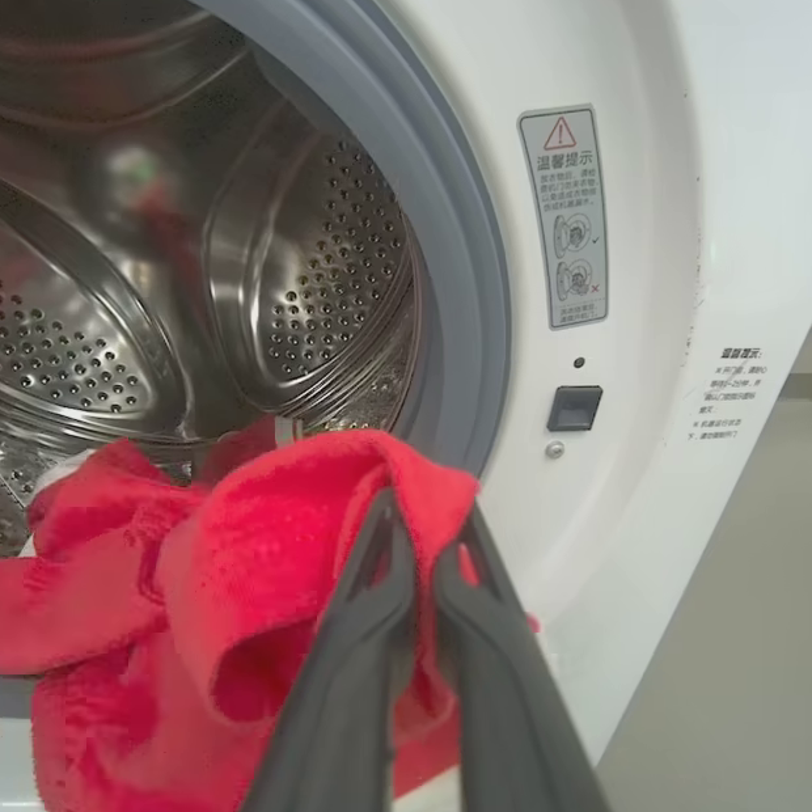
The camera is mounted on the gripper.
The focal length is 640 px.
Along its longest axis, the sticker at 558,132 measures 8 cm.
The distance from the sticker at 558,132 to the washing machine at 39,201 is 46 cm.
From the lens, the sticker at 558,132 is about 21 cm away.
